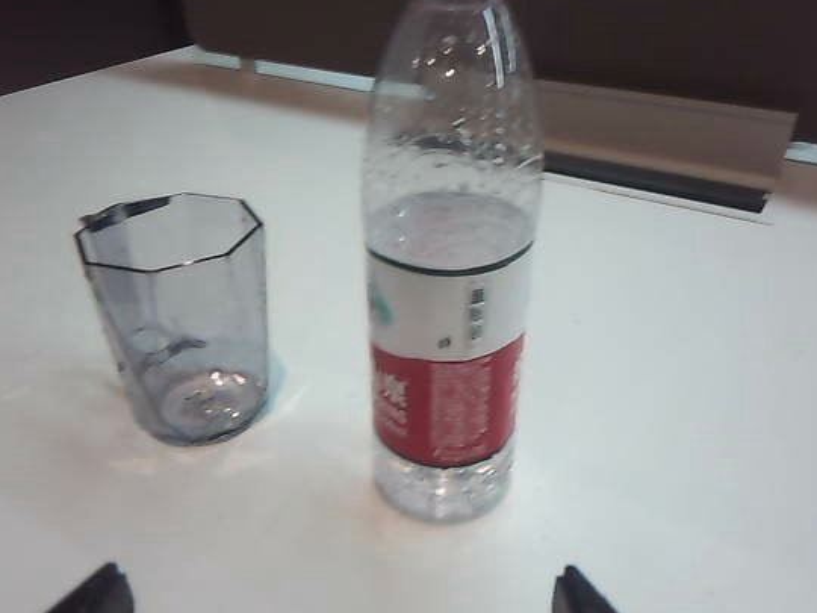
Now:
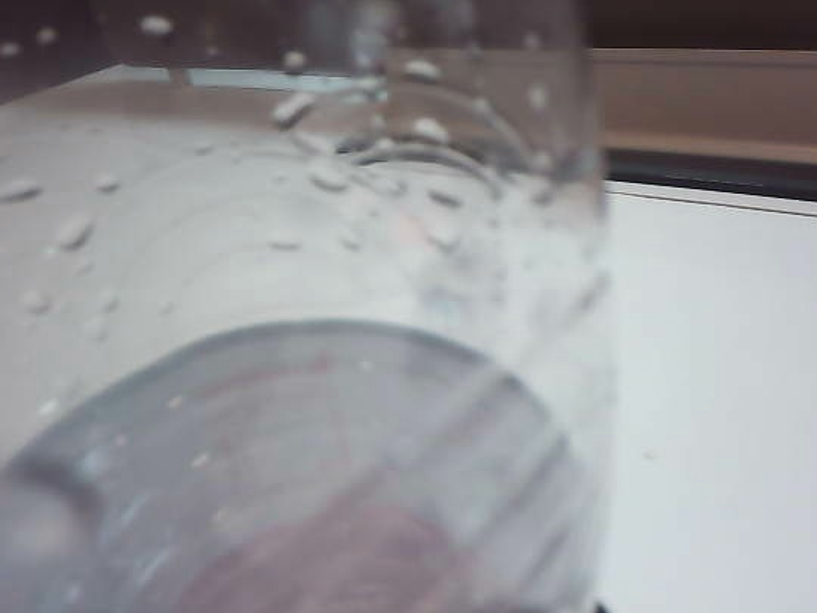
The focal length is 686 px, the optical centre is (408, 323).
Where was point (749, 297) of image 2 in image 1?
[648, 255]
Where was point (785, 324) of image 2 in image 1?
[665, 270]
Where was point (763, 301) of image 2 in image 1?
[655, 258]
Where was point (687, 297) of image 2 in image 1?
[612, 252]
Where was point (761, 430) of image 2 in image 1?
[636, 317]
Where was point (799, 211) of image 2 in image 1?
[693, 210]
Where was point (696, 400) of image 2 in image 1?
[605, 301]
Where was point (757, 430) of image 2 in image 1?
[634, 316]
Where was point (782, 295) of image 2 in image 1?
[667, 256]
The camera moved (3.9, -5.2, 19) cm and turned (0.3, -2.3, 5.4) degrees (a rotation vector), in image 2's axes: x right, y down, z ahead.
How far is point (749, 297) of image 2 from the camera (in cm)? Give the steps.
Match in image 1: (648, 255)
Lens distortion: small
Without the rotation = (648, 255) rotated by (-0.3, 2.3, -5.4) degrees = (672, 234)
Shift in x = 672 − 749 = -77 px
Pixels from centre = 672 − 408 = 264 px
Depth = (focal length × move right − pixels from centre × move ahead) ÷ shift = (686 × 3.9 − 264 × 19) ÷ (-77) = (2675.4 − 5016) ÷ (-77) = -2340.6 ÷ (-77) = 30.4 cm
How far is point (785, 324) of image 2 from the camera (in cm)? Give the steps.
Match in image 1: (665, 270)
Lens distortion: small
Without the rotation = (665, 270) rotated by (-0.3, 2.3, -5.4) degrees = (691, 247)
Shift in x = 691 − 785 = -94 px
Pixels from centre = 691 − 408 = 283 px
Depth = (focal length × move right − pixels from centre × move ahead) ÷ shift = (686 × 3.9 − 283 × 19) ÷ (-94) = (2675.4 − 5377) ÷ (-94) = -2701.6 ÷ (-94) = 28.7 cm
